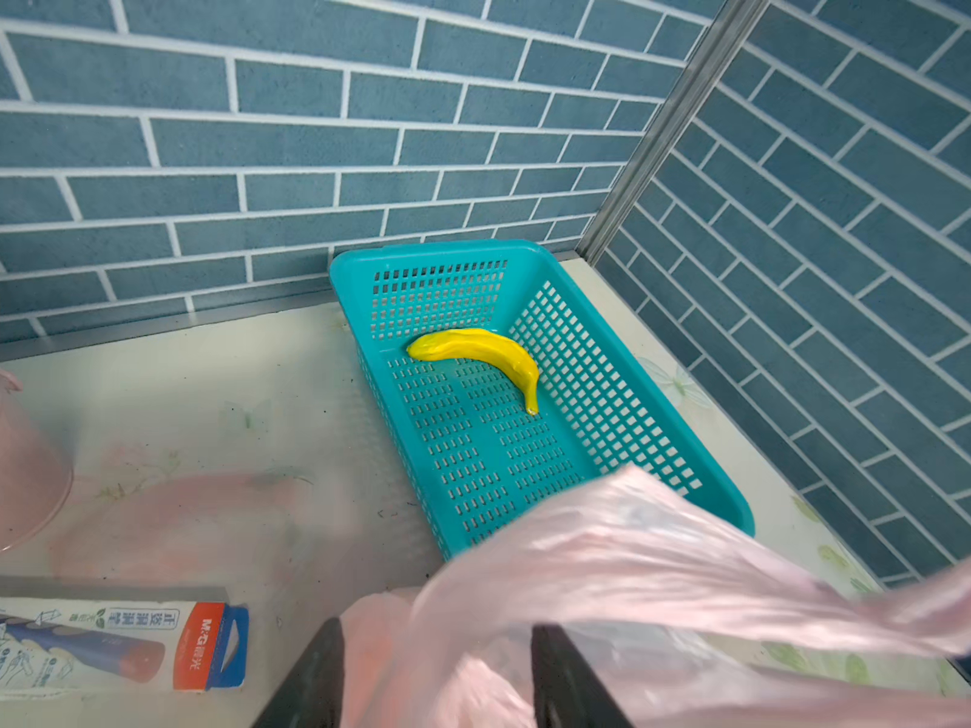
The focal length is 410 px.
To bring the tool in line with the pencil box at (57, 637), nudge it left.
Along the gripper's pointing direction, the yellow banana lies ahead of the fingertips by 38.5cm.
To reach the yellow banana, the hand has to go right.
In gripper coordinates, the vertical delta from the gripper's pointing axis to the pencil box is 14.7cm down.
